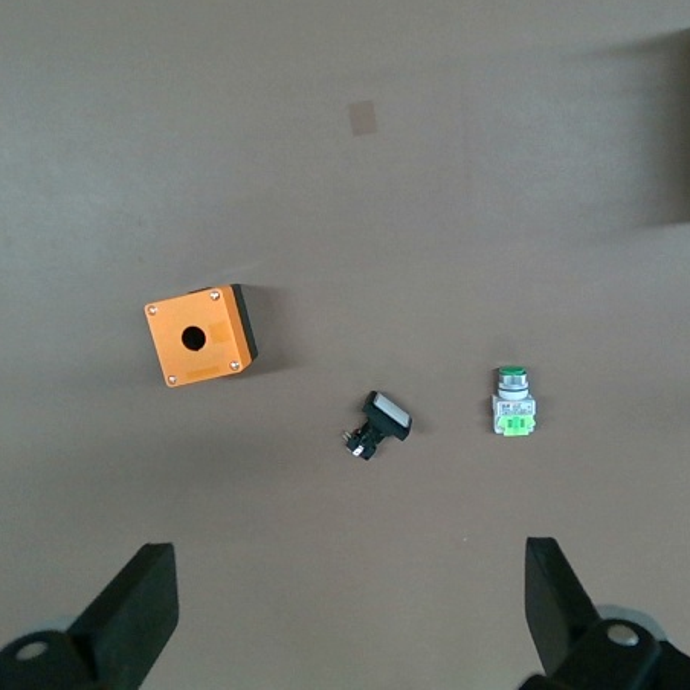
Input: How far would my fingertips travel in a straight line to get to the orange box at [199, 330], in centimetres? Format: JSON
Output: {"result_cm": 39.5}
